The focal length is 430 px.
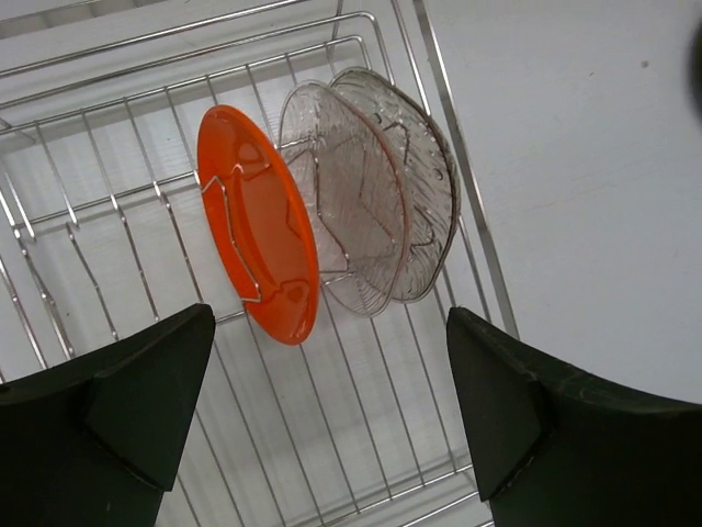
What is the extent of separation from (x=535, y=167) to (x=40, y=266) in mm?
412

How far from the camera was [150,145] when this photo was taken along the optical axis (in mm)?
324

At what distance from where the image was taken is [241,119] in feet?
0.713

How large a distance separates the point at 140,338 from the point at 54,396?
0.037 metres

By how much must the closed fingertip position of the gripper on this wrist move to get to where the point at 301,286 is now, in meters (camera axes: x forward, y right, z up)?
(0.084, -0.017, 0.007)

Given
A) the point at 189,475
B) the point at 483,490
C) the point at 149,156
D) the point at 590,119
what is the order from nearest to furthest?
the point at 483,490
the point at 149,156
the point at 189,475
the point at 590,119

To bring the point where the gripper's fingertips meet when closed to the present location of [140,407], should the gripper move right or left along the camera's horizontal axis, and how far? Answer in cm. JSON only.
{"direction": "left", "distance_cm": 4.2}

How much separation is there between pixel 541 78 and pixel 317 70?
0.196 meters

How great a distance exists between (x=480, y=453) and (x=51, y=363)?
1.110 feet

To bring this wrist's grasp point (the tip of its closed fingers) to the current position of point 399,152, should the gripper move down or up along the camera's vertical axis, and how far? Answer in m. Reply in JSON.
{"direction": "up", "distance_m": 0.080}

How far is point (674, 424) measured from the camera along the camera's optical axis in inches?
1.79

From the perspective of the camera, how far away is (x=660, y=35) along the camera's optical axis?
387 mm

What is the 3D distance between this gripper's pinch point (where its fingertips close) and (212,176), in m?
0.183

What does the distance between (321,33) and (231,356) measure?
0.268 metres

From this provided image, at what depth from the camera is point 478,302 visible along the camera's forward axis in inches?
15.04

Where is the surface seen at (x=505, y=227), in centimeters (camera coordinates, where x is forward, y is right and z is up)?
(38.0, 14.4, 3.5)

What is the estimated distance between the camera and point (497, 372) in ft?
0.323

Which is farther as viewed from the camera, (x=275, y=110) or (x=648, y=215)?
(x=648, y=215)

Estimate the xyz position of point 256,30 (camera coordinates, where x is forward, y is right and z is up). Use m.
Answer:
(0.329, -0.067, 0.183)

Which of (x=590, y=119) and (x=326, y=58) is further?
(x=590, y=119)

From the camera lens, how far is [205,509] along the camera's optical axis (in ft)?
1.173

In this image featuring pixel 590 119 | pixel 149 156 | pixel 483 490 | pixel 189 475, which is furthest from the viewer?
pixel 590 119

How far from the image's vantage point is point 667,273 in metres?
0.411

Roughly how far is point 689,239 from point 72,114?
54.9 centimetres

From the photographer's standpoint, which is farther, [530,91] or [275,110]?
[530,91]

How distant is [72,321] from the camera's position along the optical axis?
327 millimetres

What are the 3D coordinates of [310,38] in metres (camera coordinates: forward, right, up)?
(0.337, -0.025, 0.180)
